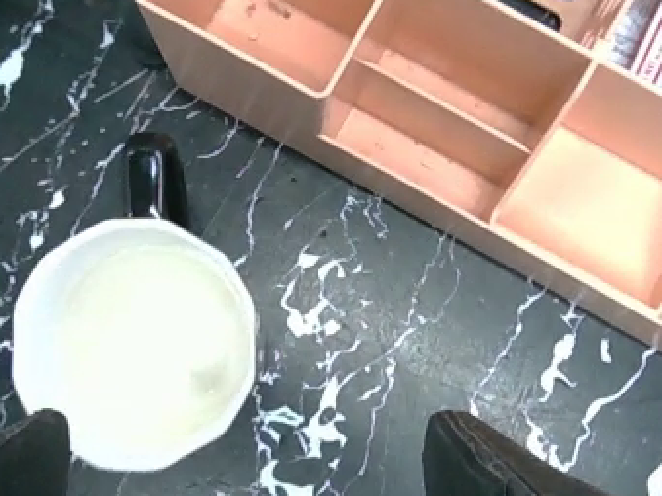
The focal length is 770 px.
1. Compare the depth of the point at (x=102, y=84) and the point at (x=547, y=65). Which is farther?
The point at (x=102, y=84)
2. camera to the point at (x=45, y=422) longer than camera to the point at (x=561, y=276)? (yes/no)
No
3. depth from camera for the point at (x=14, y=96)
About 37.7 cm
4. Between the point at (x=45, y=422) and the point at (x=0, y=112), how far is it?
About 28.7 cm
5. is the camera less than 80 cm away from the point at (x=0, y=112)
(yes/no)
Yes
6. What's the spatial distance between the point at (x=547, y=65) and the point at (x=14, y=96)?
About 24.7 cm
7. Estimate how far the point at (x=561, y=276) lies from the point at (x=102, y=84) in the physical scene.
About 23.3 cm
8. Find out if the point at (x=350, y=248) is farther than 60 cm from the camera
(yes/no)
No
